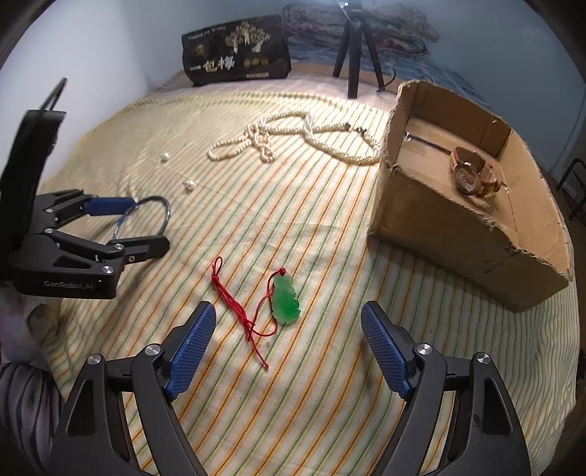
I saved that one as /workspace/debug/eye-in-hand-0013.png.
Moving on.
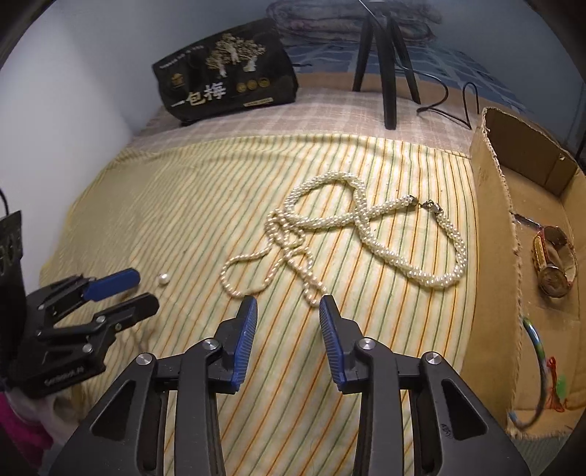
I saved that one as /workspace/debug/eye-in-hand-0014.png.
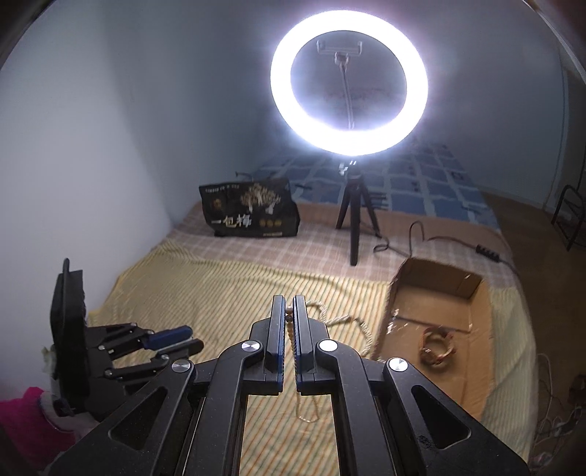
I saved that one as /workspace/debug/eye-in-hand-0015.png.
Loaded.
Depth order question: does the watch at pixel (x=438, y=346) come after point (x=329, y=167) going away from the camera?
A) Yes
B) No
B
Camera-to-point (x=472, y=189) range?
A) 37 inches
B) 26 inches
B
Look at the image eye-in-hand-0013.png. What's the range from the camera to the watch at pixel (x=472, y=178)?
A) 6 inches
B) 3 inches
A
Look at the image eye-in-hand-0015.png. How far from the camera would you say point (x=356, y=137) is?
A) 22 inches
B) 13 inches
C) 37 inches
B
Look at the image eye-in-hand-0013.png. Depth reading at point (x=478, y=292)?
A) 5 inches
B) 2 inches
A
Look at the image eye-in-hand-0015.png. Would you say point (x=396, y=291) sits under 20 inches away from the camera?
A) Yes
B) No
A
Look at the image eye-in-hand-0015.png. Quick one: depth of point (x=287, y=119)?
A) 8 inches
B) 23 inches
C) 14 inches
C
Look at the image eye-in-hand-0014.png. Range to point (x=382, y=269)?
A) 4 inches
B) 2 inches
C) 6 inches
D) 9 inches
C
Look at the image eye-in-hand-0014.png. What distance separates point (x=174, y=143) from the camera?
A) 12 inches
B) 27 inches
A
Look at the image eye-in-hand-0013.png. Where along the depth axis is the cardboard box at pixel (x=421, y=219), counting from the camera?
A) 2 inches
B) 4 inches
B
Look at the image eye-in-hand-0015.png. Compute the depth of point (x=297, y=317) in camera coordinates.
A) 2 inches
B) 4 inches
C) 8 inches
B
